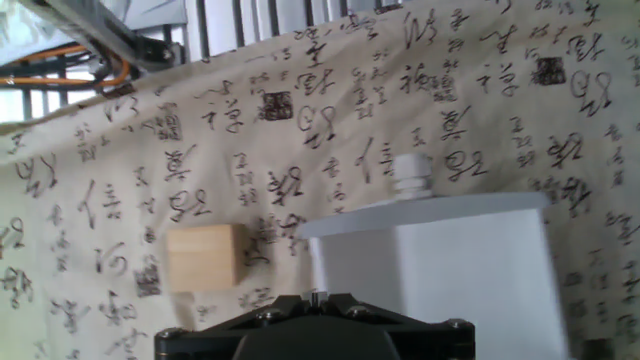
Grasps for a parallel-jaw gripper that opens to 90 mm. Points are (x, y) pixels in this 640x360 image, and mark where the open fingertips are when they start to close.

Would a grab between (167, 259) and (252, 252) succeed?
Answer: Yes

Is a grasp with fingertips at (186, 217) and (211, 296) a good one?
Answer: Yes

